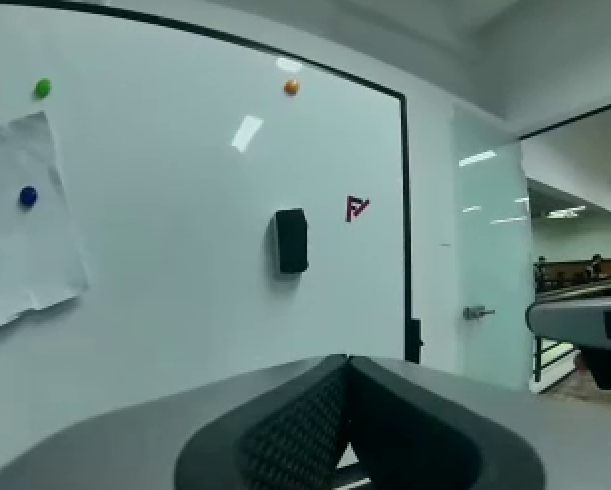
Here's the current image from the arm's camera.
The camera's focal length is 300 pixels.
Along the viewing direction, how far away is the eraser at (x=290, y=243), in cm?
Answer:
54 centimetres
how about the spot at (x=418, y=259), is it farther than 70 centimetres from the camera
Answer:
yep
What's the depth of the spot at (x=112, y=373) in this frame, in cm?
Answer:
44 centimetres
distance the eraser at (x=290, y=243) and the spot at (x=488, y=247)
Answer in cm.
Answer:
186 centimetres
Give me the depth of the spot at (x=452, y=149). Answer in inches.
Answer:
72 inches
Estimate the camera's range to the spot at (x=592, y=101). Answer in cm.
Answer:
149 centimetres
